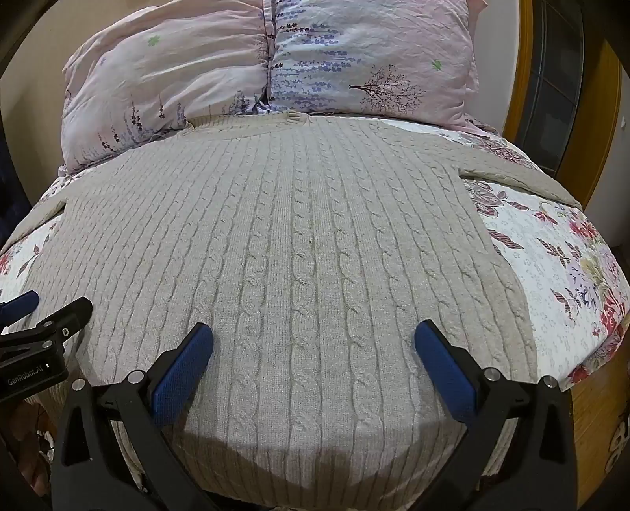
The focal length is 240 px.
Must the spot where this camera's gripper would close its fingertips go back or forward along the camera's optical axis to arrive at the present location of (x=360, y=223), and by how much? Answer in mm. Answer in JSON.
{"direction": "forward", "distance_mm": 29}

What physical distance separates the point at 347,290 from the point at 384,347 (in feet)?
0.116

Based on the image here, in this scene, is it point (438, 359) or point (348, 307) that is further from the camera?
point (348, 307)

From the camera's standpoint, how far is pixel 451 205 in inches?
6.92

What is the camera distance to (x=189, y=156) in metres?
0.258

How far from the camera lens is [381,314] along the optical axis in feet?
0.369

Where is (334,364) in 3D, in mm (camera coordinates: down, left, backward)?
(47, -9, -97)

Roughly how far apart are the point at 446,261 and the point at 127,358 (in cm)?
18.9

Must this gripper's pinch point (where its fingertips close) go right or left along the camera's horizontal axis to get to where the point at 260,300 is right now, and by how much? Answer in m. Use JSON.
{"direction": "left", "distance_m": 0.028}

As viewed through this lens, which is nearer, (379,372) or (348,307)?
(379,372)

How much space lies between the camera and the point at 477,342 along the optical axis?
0.320ft

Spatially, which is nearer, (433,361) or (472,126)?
(433,361)

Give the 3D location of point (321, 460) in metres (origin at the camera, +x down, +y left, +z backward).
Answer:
(0.080, -0.003, -0.070)

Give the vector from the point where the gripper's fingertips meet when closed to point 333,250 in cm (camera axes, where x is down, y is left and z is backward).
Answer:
(-3.9, -1.0, -1.2)

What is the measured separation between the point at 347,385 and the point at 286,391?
0.084ft

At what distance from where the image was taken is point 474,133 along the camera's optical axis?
1.272 ft

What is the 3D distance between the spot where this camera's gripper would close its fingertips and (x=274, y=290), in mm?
29

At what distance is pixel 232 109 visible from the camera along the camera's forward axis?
13.38 inches

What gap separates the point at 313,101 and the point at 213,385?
42.5cm

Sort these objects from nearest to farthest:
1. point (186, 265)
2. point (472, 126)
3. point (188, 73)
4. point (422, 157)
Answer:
1. point (186, 265)
2. point (422, 157)
3. point (188, 73)
4. point (472, 126)

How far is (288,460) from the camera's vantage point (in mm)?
69

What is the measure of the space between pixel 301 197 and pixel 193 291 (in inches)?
4.10

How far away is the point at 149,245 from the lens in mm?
147

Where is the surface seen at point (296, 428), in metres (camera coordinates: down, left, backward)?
(0.068, 0.007, -0.078)

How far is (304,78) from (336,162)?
24.1cm

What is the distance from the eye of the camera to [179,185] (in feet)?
0.670

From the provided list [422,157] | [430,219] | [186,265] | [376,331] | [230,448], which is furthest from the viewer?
[422,157]
